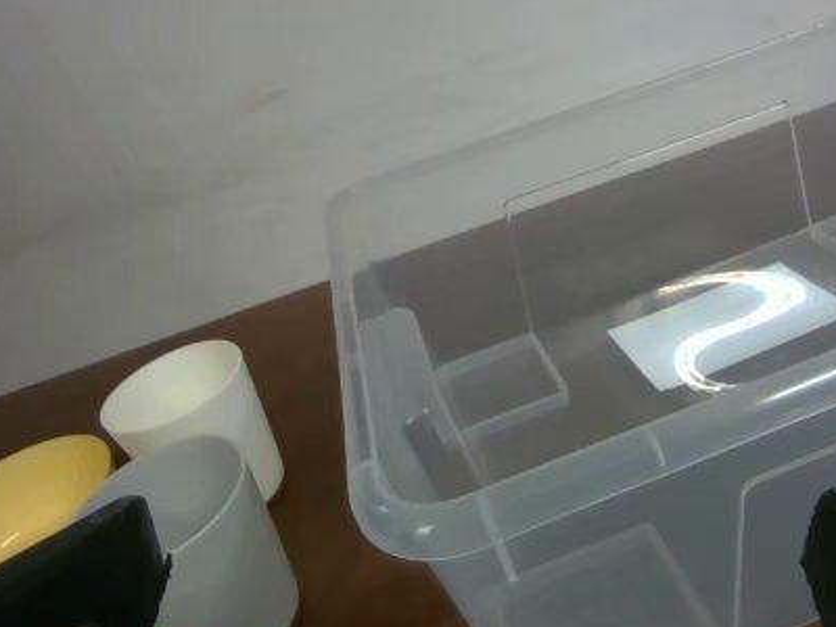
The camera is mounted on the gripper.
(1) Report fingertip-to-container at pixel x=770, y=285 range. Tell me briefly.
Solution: I estimate 373 millimetres.
